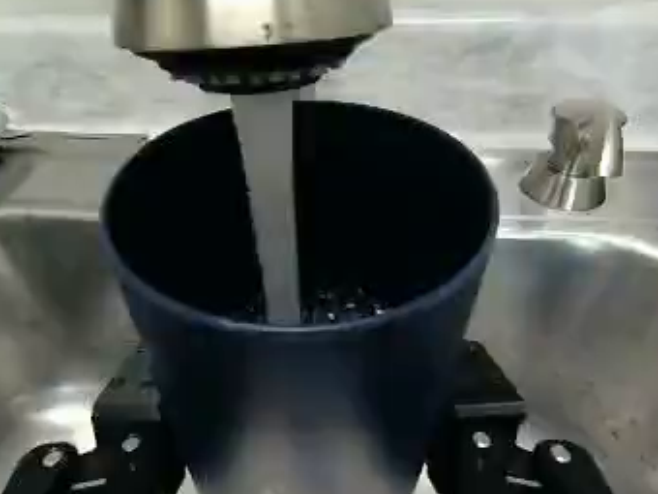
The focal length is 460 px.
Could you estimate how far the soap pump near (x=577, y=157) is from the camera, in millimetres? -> around 293 millimetres
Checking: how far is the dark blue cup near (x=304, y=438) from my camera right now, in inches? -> around 3.2 inches
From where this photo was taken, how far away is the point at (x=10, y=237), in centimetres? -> around 32.4 centimetres
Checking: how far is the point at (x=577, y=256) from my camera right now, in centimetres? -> around 29.4 centimetres
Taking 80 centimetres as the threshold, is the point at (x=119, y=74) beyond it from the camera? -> no
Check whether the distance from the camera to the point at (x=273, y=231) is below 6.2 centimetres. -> no
